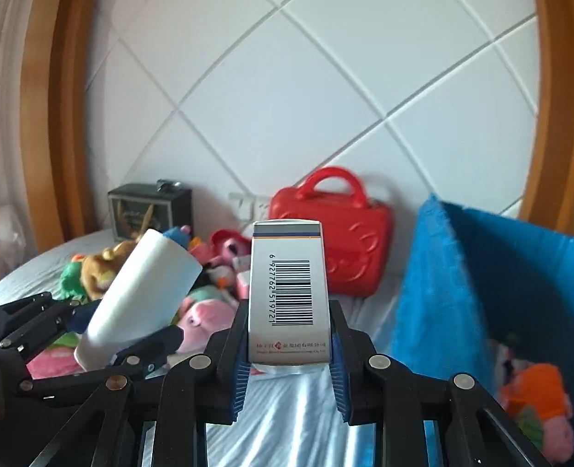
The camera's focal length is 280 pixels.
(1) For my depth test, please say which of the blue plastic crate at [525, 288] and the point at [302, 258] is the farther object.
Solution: the blue plastic crate at [525, 288]
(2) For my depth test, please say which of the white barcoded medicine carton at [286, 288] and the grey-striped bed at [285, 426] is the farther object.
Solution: the grey-striped bed
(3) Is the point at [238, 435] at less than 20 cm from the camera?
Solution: no
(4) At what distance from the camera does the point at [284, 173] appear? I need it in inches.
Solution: approx. 30.2 in
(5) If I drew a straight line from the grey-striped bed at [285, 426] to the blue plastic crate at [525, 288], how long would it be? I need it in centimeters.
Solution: approx. 57.1 cm
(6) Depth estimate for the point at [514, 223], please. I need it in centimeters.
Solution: approx. 44.1 cm
